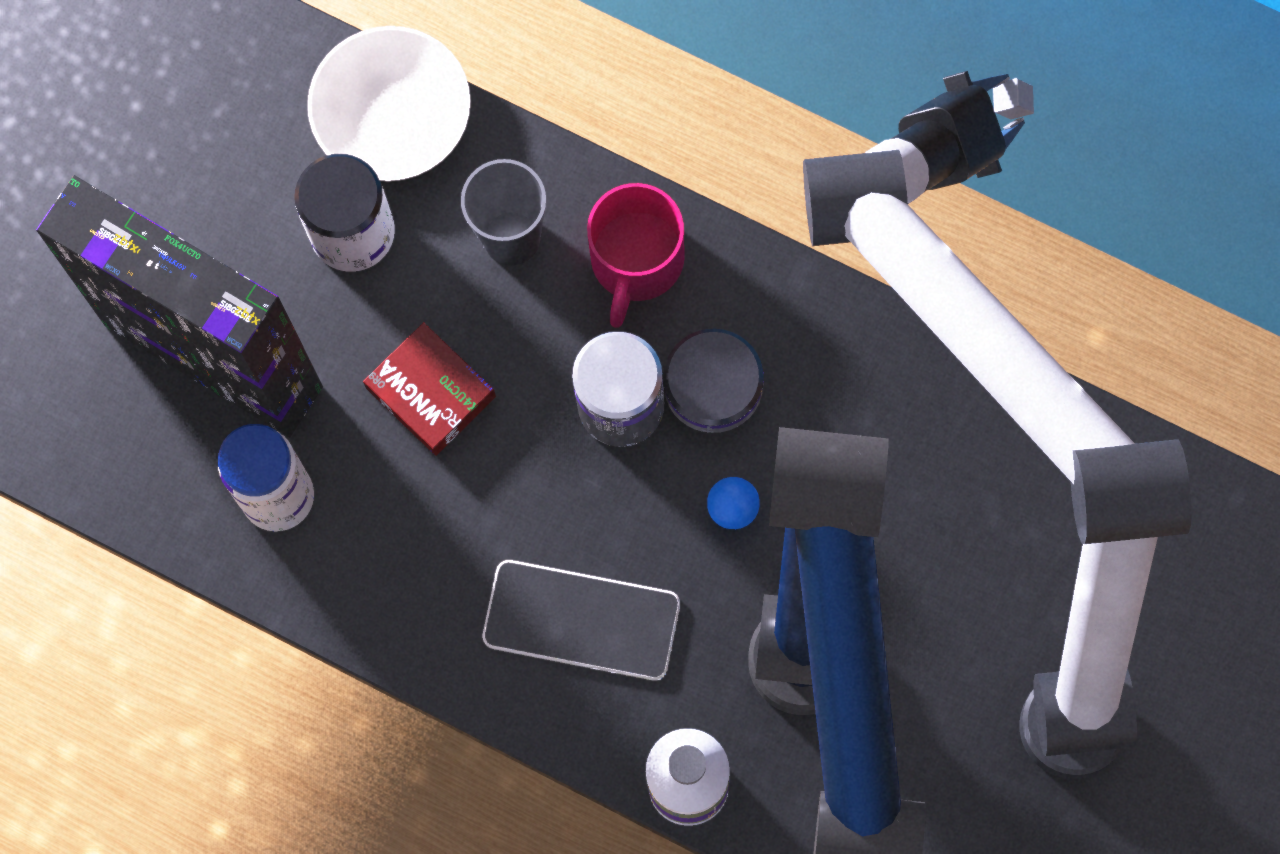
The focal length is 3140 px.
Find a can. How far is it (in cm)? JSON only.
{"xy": [344, 212], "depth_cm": 262.2}
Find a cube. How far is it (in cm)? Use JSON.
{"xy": [1013, 99], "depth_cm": 255.6}
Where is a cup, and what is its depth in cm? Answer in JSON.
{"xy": [505, 209], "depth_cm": 272.2}
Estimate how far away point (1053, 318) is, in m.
3.335
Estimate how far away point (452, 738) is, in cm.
324.5
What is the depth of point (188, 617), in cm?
328.1
